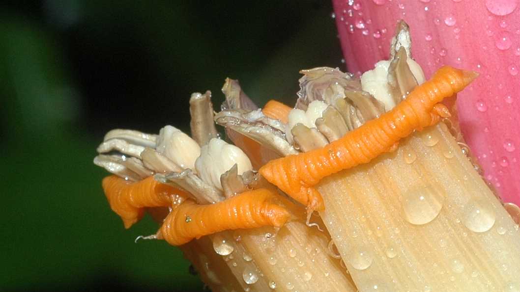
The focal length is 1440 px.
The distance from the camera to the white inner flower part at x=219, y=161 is 13.3 centimeters.
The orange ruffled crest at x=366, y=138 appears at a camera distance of 12.8 centimeters.
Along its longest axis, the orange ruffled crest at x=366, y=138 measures 2.0 centimeters.
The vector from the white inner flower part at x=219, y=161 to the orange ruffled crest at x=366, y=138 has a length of 1.5 centimeters.
